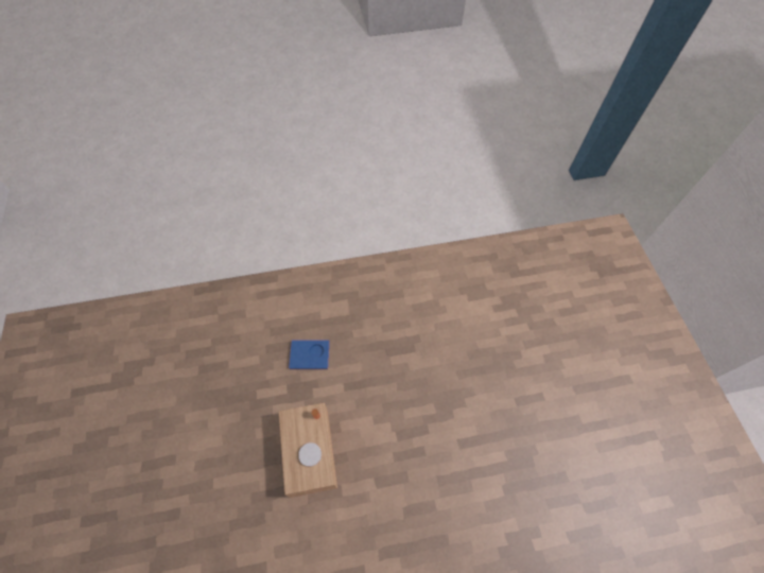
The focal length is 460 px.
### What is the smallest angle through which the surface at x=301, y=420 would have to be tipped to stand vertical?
90 degrees.

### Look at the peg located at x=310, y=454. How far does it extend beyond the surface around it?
0.3 inches.

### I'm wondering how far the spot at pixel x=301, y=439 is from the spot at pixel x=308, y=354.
5.6 inches.

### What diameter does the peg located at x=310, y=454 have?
1.2 inches.

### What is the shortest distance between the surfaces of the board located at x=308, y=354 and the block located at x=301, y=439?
2.5 inches.

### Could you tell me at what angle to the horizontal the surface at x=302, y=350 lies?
0 degrees.

